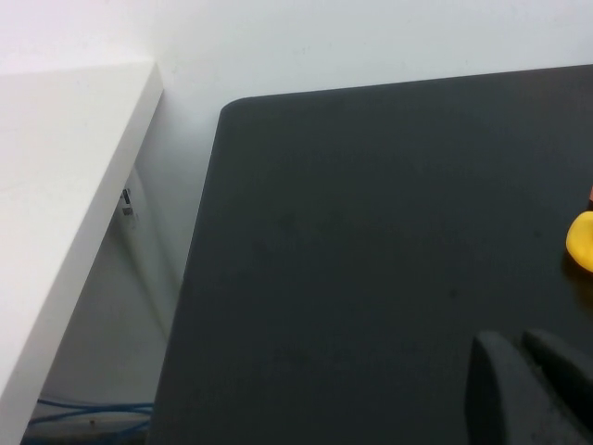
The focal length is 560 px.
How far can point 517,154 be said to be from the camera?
53.2 cm

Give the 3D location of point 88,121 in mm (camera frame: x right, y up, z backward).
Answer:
(-210, 106, -567)

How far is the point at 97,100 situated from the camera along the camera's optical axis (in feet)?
1.973

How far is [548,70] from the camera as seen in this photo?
2.157 feet

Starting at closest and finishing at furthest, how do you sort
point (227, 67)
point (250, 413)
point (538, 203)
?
point (250, 413) → point (538, 203) → point (227, 67)

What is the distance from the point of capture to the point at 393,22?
629 millimetres

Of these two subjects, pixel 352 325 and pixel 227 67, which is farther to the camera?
pixel 227 67

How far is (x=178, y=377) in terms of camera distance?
1.208 feet

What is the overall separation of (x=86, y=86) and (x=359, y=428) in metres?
0.489

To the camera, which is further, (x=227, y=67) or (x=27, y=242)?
(x=227, y=67)

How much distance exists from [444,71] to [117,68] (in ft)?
1.257

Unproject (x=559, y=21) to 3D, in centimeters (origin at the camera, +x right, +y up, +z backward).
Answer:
(28.9, 22.9, -63.0)

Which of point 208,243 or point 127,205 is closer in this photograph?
point 208,243

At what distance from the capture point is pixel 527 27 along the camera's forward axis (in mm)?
635

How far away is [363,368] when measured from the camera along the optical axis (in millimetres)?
361

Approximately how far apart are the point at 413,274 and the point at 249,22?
0.361m

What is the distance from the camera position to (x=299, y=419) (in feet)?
1.107

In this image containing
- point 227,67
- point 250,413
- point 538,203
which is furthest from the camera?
point 227,67

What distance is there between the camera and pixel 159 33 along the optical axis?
0.632 m

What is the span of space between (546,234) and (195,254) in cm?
27.9

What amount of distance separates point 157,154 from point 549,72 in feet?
1.585

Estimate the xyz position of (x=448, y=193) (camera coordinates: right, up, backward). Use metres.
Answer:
(0.131, 0.030, -0.494)

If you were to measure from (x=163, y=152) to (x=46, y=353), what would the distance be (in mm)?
384
